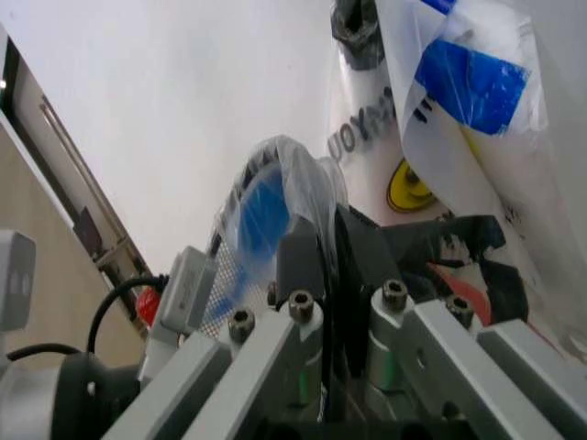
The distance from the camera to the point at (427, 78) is 29.4 cm.
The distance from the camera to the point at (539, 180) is 27.1 cm.
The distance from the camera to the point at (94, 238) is 369.1 cm.
